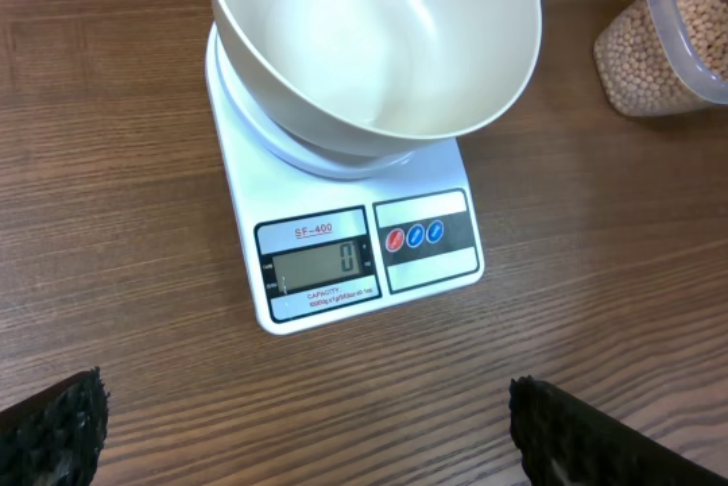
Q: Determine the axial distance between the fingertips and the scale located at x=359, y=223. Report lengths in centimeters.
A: Around 16.6 centimeters to go.
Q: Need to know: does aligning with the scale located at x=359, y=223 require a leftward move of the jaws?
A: Nope.
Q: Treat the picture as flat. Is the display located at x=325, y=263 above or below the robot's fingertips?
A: The display located at x=325, y=263 appears above the robot's fingertips in the picture.
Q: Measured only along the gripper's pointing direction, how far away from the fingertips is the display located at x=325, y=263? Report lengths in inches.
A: 5.8 inches forward.
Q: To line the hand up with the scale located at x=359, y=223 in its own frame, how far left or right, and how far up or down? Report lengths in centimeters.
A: The alignment correction needed for the scale located at x=359, y=223 in the tool frame is 2.4 centimeters right and 3.0 centimeters down.
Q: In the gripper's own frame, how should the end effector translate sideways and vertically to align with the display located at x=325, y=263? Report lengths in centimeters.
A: It's 0.4 centimeters right and 4.7 centimeters down in the gripper's frame.
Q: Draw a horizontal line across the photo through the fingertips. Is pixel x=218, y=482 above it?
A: Nope.
